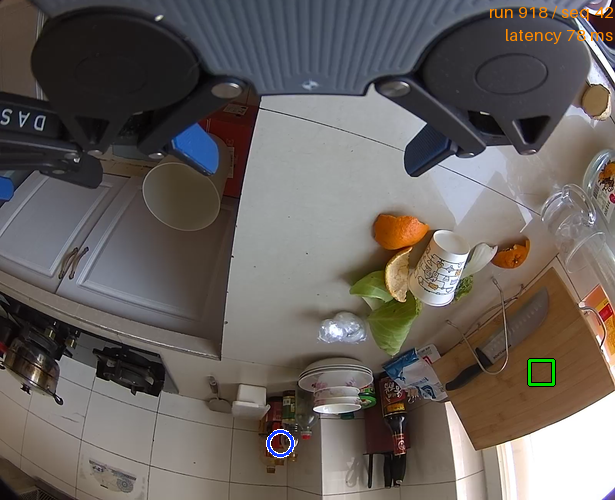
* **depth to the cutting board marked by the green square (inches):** 13.0
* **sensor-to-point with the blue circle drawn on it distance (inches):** 30.3
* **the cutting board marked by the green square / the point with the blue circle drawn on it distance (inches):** 31.2
